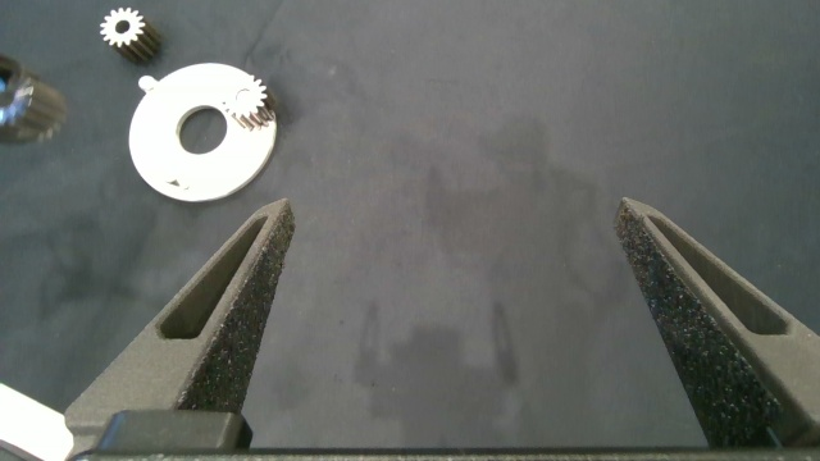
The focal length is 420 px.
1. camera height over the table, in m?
0.37
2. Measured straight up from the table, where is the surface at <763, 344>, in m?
0.29
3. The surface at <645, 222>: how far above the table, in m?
0.26
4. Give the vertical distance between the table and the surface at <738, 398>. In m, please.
0.28
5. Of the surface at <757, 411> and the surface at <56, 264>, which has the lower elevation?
surface at <56, 264>
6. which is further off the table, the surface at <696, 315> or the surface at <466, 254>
surface at <696, 315>
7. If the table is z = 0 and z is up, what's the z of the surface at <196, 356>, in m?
0.29
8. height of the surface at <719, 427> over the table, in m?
0.28
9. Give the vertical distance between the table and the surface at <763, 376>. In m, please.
0.29
